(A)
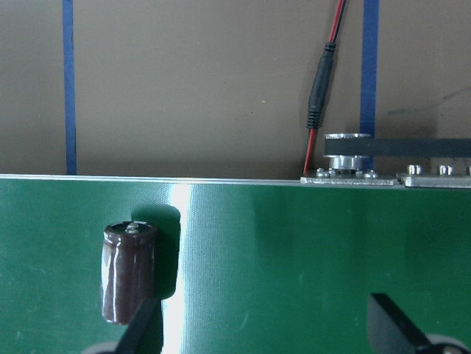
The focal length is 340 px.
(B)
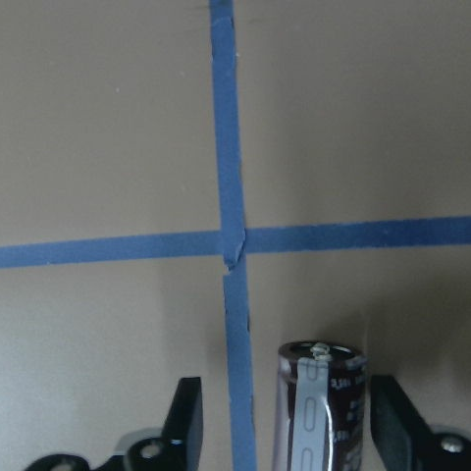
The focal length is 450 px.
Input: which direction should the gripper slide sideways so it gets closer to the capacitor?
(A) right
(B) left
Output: (A) right
